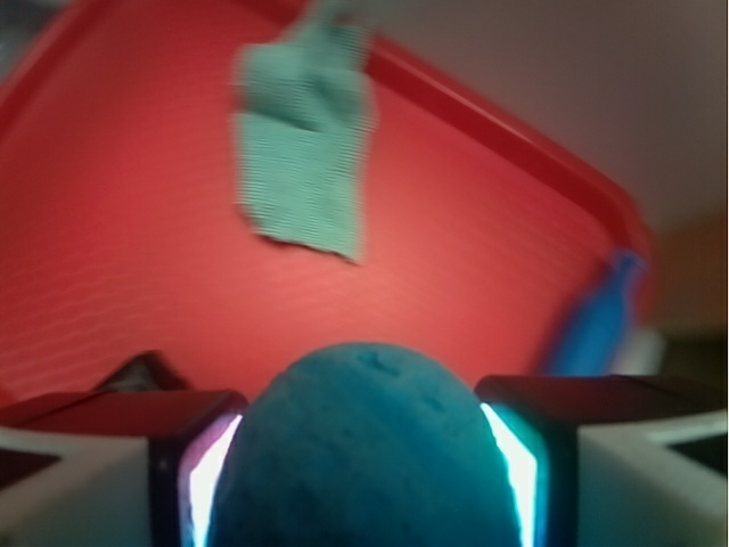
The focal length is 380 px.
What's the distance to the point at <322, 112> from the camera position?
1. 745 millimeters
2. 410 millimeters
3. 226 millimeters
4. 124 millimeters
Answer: 3
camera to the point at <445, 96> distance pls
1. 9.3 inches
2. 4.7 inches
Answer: 1
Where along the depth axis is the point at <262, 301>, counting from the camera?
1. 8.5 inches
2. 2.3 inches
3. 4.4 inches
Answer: 1
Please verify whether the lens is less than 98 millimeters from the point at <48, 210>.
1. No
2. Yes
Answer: 1
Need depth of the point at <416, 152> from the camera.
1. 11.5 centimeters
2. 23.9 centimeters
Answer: 2
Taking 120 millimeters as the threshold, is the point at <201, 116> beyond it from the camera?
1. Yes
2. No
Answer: 1
